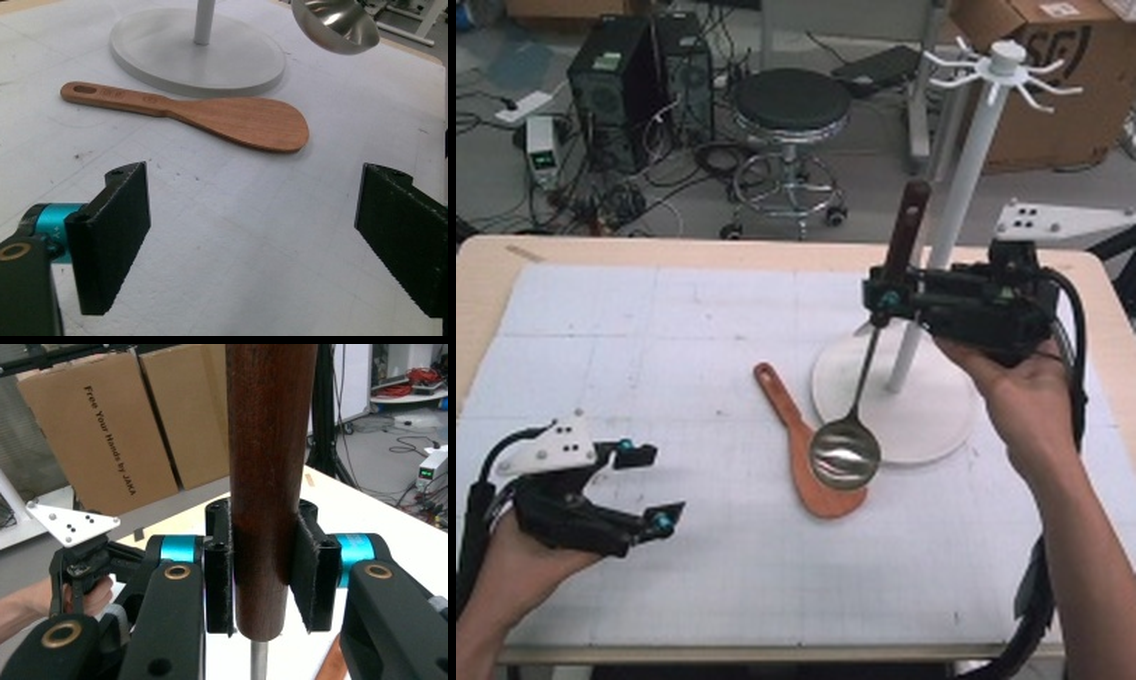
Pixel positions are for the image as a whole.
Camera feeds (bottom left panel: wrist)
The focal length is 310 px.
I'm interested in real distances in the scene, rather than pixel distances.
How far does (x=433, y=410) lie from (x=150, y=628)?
3.120 m

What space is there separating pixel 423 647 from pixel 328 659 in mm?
332

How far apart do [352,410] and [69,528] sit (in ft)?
8.531

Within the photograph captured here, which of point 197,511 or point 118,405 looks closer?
point 197,511

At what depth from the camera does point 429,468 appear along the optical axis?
5.042ft

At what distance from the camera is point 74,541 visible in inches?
12.95

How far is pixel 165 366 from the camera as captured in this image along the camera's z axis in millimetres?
1803

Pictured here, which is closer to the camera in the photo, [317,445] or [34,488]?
[317,445]

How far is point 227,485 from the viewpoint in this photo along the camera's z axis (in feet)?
7.000

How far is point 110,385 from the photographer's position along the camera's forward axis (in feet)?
5.761

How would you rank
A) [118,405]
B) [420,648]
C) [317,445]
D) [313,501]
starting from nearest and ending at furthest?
[420,648], [313,501], [317,445], [118,405]

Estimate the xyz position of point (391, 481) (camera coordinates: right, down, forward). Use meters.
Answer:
(0.996, -0.179, 1.793)

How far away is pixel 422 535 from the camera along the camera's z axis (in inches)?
19.37

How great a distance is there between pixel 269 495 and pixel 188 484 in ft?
6.998

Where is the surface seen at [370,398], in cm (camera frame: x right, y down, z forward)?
(126.5, -98.7, 259.9)

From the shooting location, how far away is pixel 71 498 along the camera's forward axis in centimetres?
233.6

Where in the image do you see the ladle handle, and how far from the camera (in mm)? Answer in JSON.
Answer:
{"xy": [269, 470], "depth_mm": 76}

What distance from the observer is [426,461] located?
1609 mm
